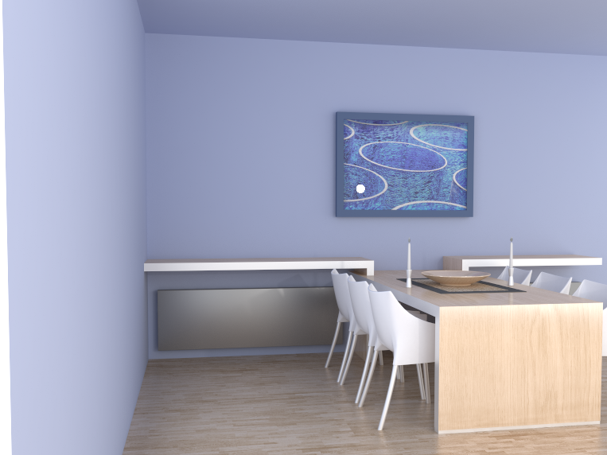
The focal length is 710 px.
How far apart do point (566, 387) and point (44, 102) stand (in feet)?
11.0

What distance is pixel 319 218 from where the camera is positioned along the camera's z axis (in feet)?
20.1

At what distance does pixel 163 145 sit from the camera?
19.4ft

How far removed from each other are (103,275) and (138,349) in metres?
1.99

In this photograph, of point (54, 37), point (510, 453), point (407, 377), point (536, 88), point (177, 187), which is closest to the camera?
point (54, 37)

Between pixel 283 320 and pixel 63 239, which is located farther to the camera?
pixel 283 320

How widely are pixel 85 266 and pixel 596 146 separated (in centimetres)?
546

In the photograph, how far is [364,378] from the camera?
4.56 meters

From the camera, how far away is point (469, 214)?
20.6 feet

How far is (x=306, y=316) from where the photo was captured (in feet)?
19.9

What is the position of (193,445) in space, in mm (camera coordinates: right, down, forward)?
(-585, 1160, 3757)

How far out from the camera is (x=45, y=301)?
1761mm

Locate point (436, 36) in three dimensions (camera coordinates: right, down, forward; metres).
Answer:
(1.11, -1.59, 5.89)

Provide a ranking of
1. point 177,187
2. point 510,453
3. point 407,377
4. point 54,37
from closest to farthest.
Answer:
point 54,37, point 510,453, point 407,377, point 177,187

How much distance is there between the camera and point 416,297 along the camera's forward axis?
4.29m

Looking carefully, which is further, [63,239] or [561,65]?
[561,65]

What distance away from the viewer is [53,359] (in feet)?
6.08

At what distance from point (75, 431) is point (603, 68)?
235 inches

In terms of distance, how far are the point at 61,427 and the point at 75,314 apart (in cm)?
39

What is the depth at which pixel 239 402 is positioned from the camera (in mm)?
4576

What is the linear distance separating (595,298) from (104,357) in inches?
126

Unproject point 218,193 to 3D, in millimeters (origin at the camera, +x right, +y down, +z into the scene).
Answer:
(-717, -284, 5998)

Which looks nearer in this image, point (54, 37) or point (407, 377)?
point (54, 37)
